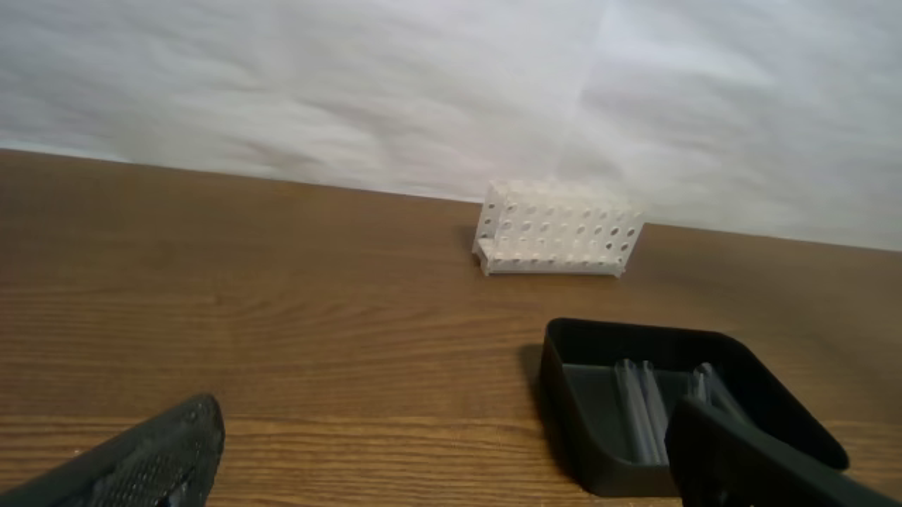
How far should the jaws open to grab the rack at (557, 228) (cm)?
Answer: 9.9
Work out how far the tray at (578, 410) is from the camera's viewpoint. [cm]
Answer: 30.1
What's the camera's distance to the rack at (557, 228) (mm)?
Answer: 493
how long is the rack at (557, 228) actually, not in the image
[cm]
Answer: 18.3
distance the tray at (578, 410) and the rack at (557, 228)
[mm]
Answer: 235
